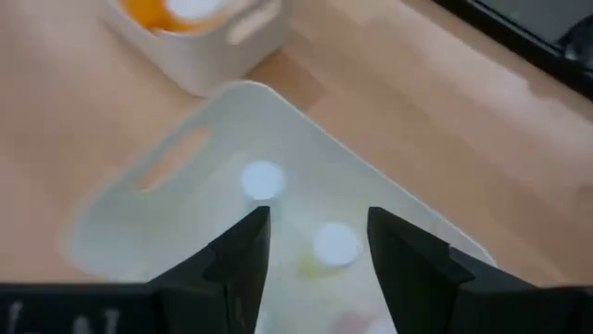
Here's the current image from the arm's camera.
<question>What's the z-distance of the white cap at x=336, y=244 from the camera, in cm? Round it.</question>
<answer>It's 22 cm away.</answer>
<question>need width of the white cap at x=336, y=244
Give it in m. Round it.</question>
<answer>0.04 m, roughly.</answer>
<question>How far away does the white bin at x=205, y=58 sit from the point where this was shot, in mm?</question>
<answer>230 mm or so.</answer>
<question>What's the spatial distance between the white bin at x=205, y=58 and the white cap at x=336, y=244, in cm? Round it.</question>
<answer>Roughly 17 cm.</answer>
